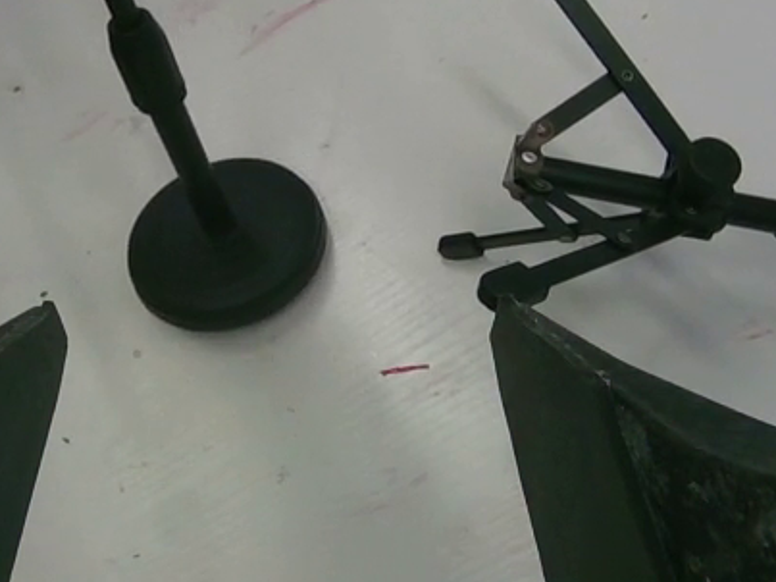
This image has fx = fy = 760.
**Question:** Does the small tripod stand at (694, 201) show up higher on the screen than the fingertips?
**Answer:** Yes

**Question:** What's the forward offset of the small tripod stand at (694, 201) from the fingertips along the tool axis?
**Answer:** 11.3cm

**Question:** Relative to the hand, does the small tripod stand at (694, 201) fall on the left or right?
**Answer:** Right

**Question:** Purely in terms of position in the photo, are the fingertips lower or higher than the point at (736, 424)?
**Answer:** Higher

